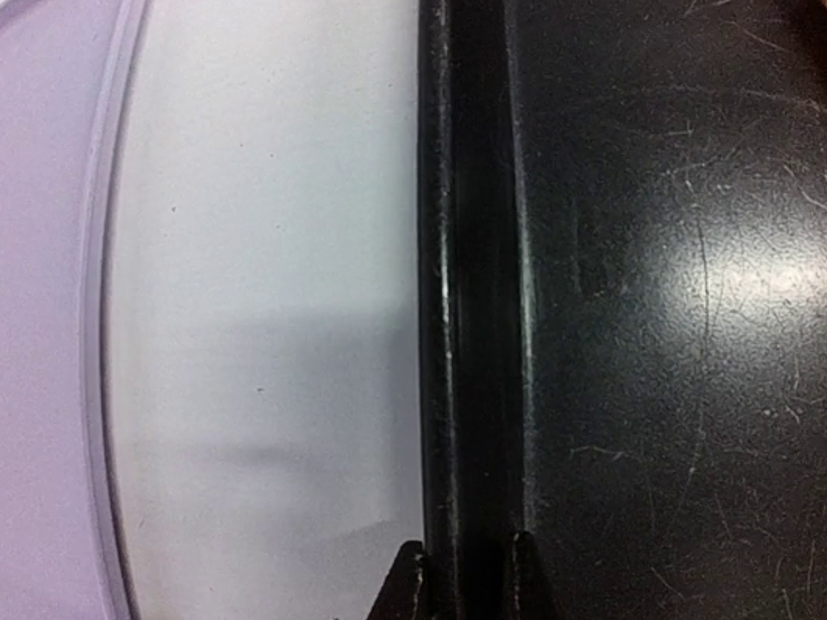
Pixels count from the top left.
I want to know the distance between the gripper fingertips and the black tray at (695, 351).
6.1 cm
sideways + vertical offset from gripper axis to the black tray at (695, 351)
4.6 cm right, then 3.4 cm up
